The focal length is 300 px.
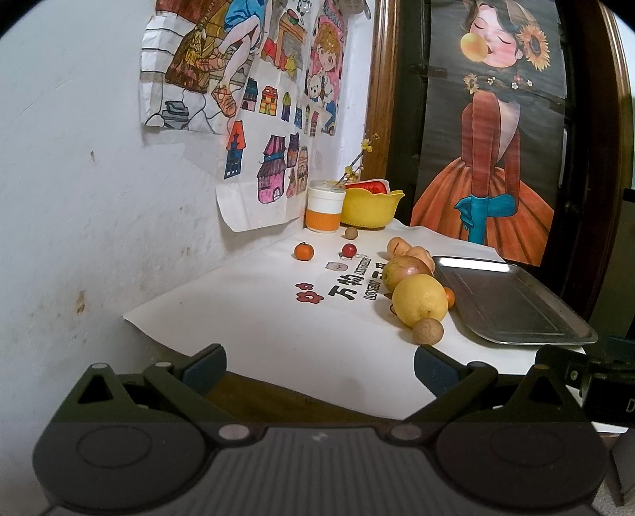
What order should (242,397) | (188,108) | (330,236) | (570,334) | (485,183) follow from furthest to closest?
(485,183) → (330,236) → (570,334) → (188,108) → (242,397)

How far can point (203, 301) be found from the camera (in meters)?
0.286

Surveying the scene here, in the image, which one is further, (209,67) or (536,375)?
(209,67)

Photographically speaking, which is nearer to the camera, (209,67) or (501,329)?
(209,67)

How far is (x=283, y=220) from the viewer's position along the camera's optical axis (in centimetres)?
51.8

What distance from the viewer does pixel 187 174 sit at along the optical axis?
288 millimetres

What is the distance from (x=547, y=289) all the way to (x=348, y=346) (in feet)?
1.252

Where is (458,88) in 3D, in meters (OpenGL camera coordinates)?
(0.512, 0.692, -0.839)

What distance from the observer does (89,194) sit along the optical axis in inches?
6.98

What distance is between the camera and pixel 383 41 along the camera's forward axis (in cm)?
67.7

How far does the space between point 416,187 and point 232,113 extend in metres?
0.843

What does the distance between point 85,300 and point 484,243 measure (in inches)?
46.39

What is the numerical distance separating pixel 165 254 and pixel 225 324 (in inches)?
4.23

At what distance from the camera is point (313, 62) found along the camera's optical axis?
50.3 centimetres

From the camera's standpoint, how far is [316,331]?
10.59 inches

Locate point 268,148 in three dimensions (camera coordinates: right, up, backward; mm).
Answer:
(-79, 196, -419)

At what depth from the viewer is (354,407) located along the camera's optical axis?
0.595 ft

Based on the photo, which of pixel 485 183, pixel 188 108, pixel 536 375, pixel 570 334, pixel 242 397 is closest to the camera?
pixel 536 375

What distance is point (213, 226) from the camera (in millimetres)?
355

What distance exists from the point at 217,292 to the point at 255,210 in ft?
0.551

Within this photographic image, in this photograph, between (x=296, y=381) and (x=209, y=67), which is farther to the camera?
(x=209, y=67)

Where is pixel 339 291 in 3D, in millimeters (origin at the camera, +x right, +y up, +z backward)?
(23, -20, -361)

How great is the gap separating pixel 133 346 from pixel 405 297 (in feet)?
0.910
